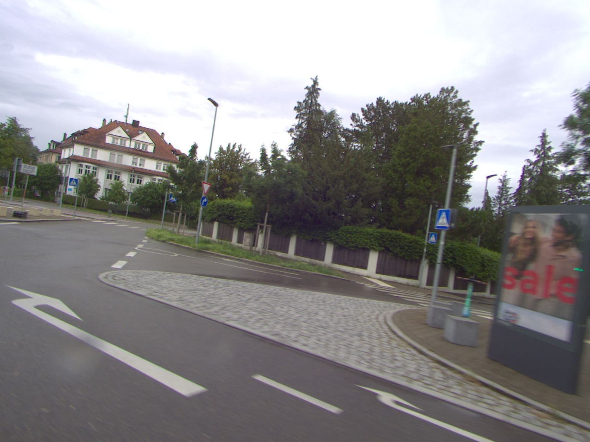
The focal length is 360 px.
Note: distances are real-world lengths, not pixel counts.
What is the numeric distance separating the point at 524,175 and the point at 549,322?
3700 centimetres

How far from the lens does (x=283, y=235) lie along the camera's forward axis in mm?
25056

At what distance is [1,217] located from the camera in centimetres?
1835

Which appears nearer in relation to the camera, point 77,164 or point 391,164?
point 391,164

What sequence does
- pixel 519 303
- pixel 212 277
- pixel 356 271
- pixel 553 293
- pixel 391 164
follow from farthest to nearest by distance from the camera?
pixel 391 164
pixel 356 271
pixel 212 277
pixel 519 303
pixel 553 293

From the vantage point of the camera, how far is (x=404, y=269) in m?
21.9

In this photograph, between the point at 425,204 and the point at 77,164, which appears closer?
the point at 425,204

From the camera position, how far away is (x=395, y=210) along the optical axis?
23337 mm

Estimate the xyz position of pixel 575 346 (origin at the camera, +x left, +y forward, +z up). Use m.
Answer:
(-3.71, 4.80, -1.61)

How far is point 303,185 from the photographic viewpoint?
2435cm

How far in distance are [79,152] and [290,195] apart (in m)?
60.0

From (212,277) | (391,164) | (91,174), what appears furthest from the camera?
(91,174)

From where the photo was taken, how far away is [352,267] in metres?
22.2

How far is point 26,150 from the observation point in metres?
72.7

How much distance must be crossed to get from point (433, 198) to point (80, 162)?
63096mm

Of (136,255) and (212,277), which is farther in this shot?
(136,255)

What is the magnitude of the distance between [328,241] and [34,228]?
50.8 feet

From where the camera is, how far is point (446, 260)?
23.1 m

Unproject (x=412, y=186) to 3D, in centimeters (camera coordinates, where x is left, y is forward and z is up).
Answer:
(-720, 2244, 201)

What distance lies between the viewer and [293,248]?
24.8m

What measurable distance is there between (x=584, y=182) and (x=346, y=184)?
11599mm

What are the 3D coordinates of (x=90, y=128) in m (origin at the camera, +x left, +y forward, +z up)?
(38.53, 68.95, 16.70)

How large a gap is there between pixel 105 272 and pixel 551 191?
152 feet
